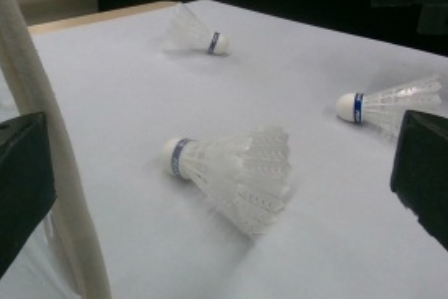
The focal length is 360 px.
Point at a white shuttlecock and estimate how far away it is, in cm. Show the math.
Pixel: (237, 166)
Edge pixels: (224, 139), (235, 223)
Apparent span = √((235 − 224)² + (223 − 139)²) = 85 px
Physical span ≈ 4.7 cm
Distance = focal length × physical span ÷ apparent span = 360 × 4.7 ÷ 85 = 19.9 cm
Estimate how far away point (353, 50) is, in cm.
50.4
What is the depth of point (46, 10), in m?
1.533
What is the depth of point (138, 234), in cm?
19.8
